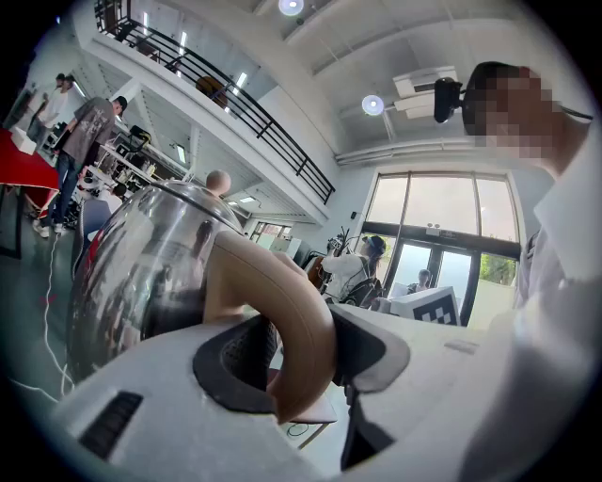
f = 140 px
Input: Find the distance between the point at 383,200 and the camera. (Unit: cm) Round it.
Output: 352 cm
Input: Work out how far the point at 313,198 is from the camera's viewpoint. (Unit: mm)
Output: 3610 mm
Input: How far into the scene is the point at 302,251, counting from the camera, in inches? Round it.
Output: 153 in
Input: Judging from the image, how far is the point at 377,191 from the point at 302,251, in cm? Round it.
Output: 280 cm
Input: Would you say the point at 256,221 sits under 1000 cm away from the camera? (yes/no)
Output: yes
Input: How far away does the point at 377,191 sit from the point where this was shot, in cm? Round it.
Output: 373 cm
